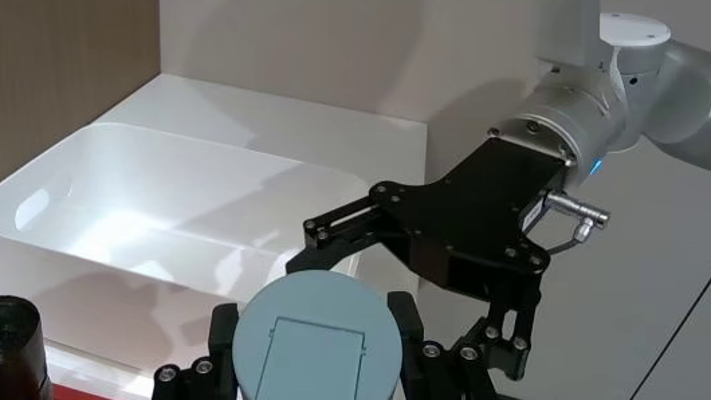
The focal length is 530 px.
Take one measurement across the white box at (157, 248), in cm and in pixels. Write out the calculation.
Actual span ≈ 21.9 cm
Edge pixels: (131, 364), (183, 136)
Span in pixels = sqrt((183 - 131)^2 + (364 - 136)^2) = 234 px
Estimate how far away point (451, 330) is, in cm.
107.8
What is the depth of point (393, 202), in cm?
25.8
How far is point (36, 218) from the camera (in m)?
0.481
